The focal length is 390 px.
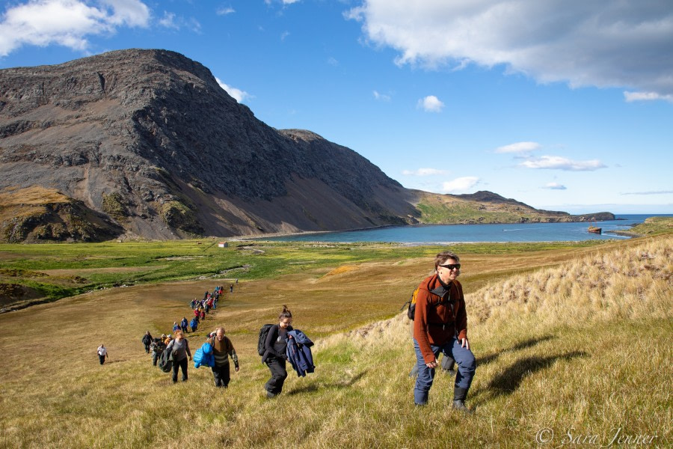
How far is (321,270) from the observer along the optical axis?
75.4 metres

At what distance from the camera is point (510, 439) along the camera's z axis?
15.5ft

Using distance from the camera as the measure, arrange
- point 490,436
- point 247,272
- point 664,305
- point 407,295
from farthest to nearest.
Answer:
1. point 247,272
2. point 407,295
3. point 664,305
4. point 490,436

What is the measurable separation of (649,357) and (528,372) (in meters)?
1.86

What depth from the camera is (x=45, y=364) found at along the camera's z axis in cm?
2288

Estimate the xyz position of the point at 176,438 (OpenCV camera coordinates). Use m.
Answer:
(-2.86, 3.82, 7.00)

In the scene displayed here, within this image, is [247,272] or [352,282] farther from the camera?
[247,272]

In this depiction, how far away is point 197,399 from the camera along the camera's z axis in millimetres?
10180

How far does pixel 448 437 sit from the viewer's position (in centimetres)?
503

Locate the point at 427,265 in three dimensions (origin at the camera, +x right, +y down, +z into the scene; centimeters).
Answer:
(1374, 616, 5934)

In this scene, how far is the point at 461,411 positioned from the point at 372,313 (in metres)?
25.2

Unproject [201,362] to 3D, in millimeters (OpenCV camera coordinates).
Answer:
(-3995, 4083, 11617)

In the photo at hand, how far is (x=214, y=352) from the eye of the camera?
466 inches

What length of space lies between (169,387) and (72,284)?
185 feet

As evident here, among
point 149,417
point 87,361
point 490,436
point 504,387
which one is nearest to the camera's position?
point 490,436

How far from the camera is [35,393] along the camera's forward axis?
1528 centimetres

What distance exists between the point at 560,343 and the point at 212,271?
242 feet

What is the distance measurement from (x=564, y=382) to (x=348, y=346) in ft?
34.6

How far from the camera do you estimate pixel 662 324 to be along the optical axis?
9.10 m

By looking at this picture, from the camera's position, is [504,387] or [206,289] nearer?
[504,387]

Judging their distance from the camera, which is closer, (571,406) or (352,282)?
(571,406)

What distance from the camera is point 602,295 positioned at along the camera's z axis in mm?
13578

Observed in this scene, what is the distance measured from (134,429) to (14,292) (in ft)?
173
